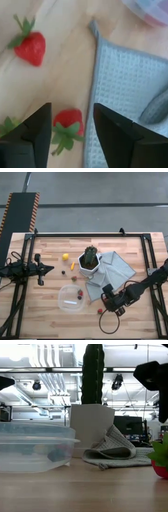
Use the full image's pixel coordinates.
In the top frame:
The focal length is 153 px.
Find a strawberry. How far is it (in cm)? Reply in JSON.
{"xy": [67, 122], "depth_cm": 16.4}
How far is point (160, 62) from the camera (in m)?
0.205
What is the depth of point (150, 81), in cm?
19.9
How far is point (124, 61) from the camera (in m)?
0.191
